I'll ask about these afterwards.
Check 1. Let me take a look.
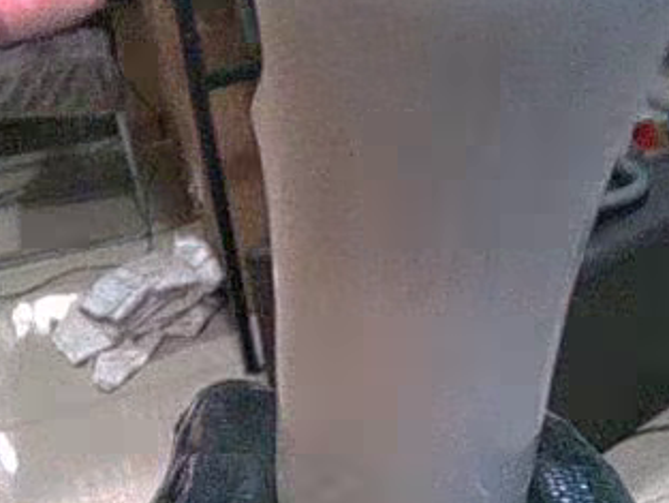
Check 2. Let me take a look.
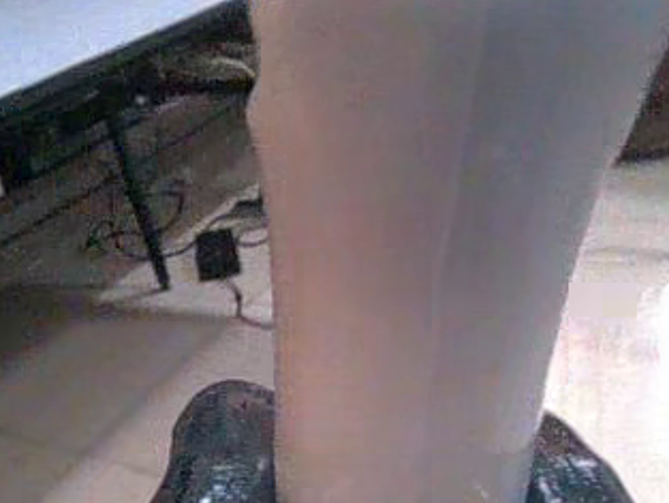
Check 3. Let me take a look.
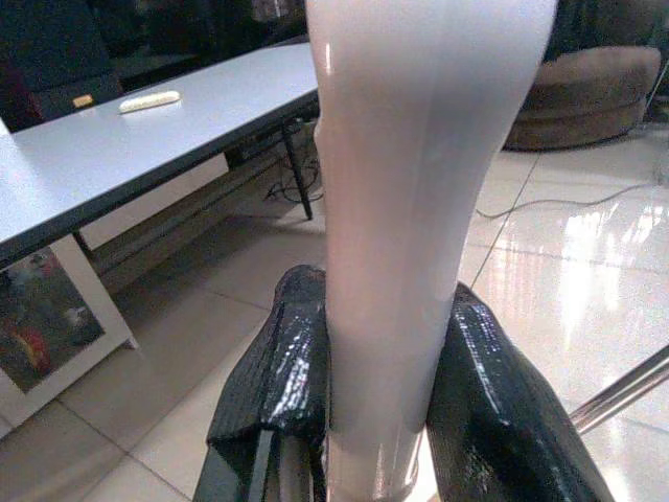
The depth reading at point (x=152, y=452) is 94.1 cm.
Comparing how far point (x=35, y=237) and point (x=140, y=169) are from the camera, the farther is point (x=140, y=169).
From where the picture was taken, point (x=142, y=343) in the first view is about 139.6 cm away.
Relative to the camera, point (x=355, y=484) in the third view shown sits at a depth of 9.0 cm.
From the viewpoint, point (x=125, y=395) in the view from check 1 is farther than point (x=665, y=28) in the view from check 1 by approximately 123.0 cm.
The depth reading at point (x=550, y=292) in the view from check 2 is 5.9 cm.
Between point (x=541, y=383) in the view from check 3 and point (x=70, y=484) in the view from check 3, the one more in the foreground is point (x=541, y=383) in the view from check 3.
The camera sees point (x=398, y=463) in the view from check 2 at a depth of 6.0 cm.
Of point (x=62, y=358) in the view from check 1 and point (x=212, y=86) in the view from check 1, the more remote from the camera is point (x=62, y=358) in the view from check 1.
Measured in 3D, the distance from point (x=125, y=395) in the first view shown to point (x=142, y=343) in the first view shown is 11.6 cm.
